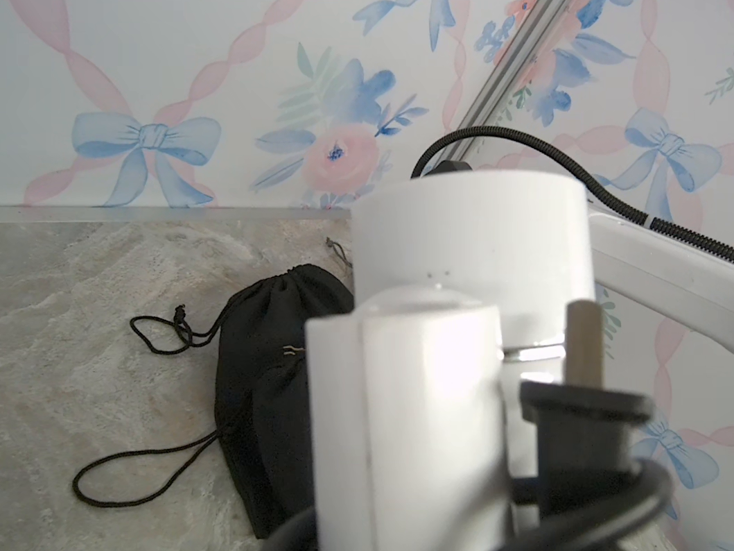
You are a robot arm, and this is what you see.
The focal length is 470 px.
**Question:** Give the depth of the spot at pixel (x=41, y=39) relative to the camera. I need it in inches. Leave out the unit.
**Answer:** 16.9

**Question:** which is nearer, the spot at pixel (x=711, y=427) or the spot at pixel (x=587, y=511)
**Answer:** spot at pixel (x=587, y=511)

**Question:** what is distance of the spot at pixel (x=138, y=503) to the camera
I need it in inches. Leave out the unit.
**Answer:** 14.5

**Question:** What is the depth value of the spot at pixel (x=53, y=330) (inches)? Leave out the unit.
**Answer:** 17.0

**Question:** Give the depth of the spot at pixel (x=444, y=511) relative to the camera. I need it in inches. Leave out the unit.
**Answer:** 2.6

**Question:** Camera-to-spot at pixel (x=22, y=187) range (inches)? Leave out the unit.
**Answer:** 20.0

